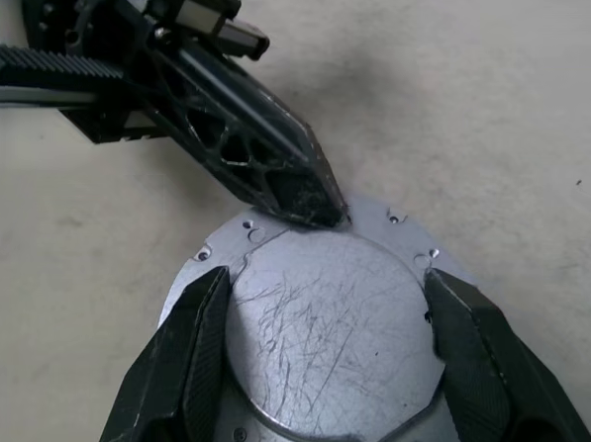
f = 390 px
How far away from the viewer does the round grey housing at pixel (331, 331) sit? Tell me briefly.
Answer:
About 94 millimeters.
How far away from the viewer does the spot at pixel (61, 296) sit? Tell me briefly.
Answer:
About 129 millimeters.
How far away from the viewer does the spot at pixel (36, 388) sit? Tell me briefly.
Answer:
About 113 millimeters.
